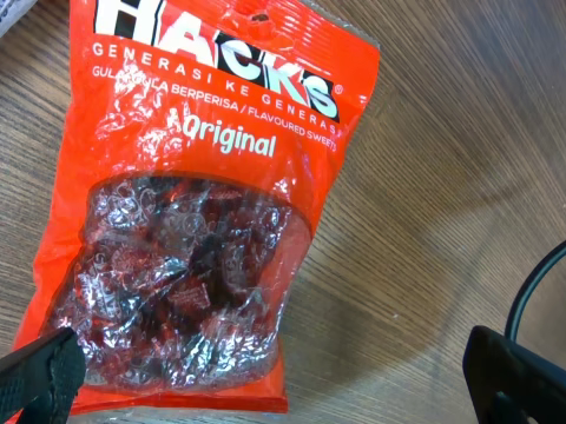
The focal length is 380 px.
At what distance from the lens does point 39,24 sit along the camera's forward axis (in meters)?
0.114

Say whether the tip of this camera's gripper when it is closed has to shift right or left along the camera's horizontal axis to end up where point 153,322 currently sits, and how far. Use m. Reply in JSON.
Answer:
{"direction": "left", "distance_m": 0.037}

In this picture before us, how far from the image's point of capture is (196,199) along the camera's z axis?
116mm

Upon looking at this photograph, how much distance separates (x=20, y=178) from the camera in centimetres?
12.3

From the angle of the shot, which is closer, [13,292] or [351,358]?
[13,292]

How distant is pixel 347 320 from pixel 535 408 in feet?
0.484

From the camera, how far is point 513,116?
0.233m

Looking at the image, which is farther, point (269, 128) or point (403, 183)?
point (403, 183)

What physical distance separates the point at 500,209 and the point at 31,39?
0.266 m

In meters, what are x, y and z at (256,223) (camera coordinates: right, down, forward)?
(-0.009, 0.004, 0.126)

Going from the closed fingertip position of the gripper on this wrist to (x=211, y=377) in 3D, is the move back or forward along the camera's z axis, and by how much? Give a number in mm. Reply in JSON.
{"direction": "forward", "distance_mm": 34}

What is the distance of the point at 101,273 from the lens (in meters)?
0.109

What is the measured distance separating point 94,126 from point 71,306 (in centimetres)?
5.2

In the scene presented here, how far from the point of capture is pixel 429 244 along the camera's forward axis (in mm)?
231

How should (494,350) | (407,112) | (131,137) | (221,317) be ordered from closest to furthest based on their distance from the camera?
(494,350) → (131,137) → (221,317) → (407,112)

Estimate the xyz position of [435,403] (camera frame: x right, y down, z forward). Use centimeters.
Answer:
(11.4, 14.4, 28.7)

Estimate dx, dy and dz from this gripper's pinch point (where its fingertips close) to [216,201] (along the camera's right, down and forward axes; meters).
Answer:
(-0.018, -0.037, 0.023)

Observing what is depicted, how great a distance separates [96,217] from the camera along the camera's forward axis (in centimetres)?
10.7

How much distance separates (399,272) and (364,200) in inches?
2.21

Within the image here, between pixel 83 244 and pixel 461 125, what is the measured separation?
198mm

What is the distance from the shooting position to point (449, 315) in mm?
263

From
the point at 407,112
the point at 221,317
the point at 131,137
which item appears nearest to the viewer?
the point at 131,137

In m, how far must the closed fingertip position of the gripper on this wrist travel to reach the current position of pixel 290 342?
0.111

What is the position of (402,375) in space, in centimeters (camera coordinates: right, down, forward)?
(8.0, 10.9, 25.6)

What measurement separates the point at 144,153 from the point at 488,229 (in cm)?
23.1

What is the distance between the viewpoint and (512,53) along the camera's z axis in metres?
0.218

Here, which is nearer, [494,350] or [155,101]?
[494,350]
